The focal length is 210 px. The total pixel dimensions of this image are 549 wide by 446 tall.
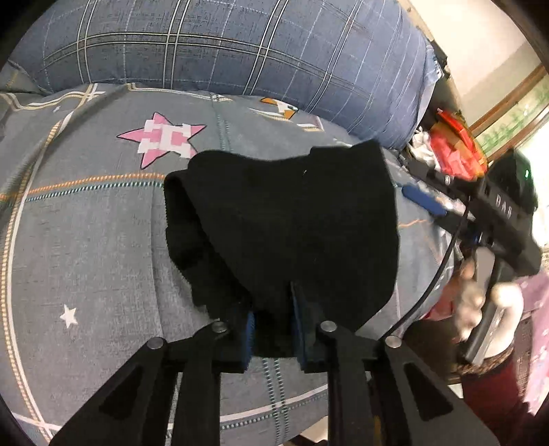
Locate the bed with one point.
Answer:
(85, 240)

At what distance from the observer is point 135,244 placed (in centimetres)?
13.6

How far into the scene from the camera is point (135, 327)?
111 mm

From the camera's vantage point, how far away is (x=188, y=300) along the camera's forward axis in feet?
0.455

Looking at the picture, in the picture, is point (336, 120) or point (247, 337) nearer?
point (247, 337)

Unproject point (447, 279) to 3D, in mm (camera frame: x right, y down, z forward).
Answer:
(560, 178, 497)

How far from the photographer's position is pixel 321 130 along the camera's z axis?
1.284 ft

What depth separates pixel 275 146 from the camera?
276mm

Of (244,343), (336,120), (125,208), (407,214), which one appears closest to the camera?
(244,343)

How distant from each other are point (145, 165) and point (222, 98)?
20.0 centimetres

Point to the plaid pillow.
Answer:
(223, 44)

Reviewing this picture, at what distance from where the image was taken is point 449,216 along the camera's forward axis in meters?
0.188

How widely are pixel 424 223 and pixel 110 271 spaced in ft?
2.000

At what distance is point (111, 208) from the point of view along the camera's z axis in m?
0.136

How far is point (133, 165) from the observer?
0.163m

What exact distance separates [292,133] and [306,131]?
4.8 centimetres

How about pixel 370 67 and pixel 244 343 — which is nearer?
pixel 244 343

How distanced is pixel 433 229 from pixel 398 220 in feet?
0.817

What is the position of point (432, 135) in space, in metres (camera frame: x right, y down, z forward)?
(0.657, -0.370, 0.644)
